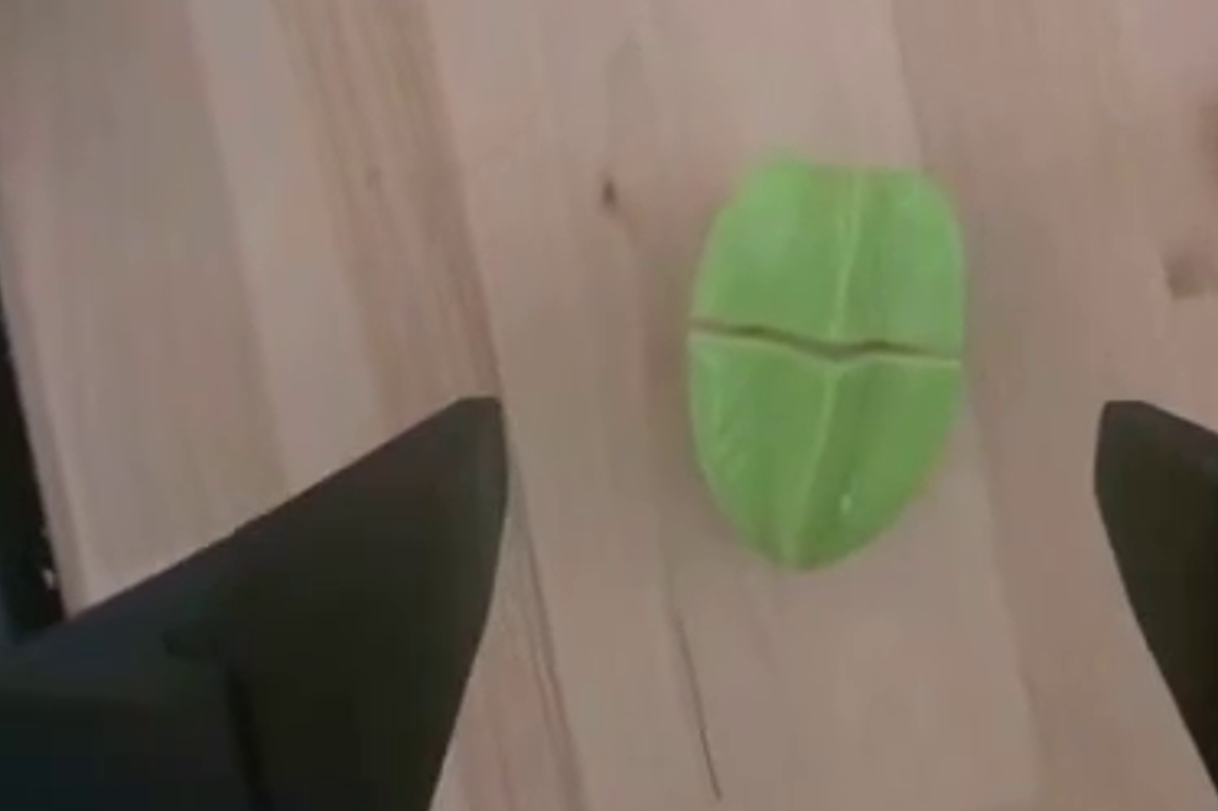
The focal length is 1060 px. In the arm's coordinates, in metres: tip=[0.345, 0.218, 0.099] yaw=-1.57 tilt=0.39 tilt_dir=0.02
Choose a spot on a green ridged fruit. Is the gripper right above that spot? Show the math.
Green ridged fruit: pixel (822, 353)
Going straight down, the gripper lands at: (794, 389)
Error right in the image ≈ 0.004 m
Error up in the image ≈ 0.006 m
Image right, in the arm's axes = (cos(yaw), sin(yaw)) = (cos(-1.57), sin(-1.57)) = (0.001, -1.000)
Image up, in the arm's axes = (-sin(yaw), cos(yaw)) = (1.000, 0.001)
Move = error right × image right + error up × image up = 0.004 × (0.001, -1.000) + 0.006 × (1.000, 0.001) = (0.006, -0.004) m
Goal = tip + move = (0.345, 0.218) + (0.006, -0.004) = (0.351, 0.214) m
Length of the move = √(0.006² + (-0.004)²) = 0.007 m
Lined up (within 0.02 m)? 0.007 < 0.02, so yes
